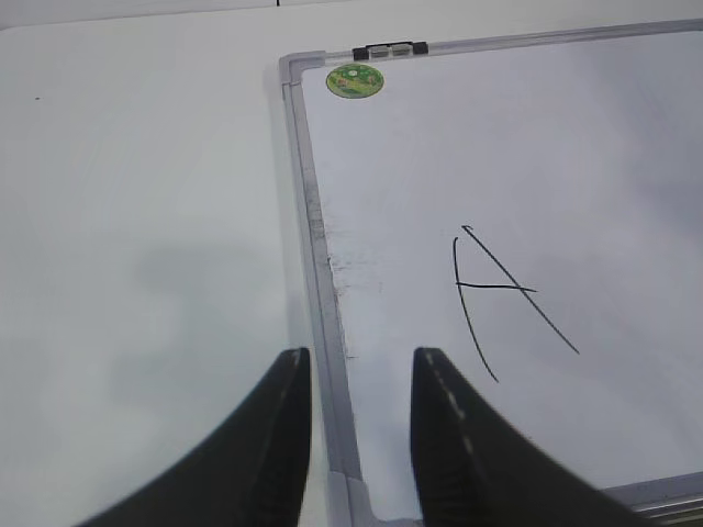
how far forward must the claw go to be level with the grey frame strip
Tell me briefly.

Roughly 11.7 centimeters ahead of the tips.

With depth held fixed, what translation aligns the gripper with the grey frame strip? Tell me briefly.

16.2 centimeters to the right and 14.7 centimeters down, roughly.

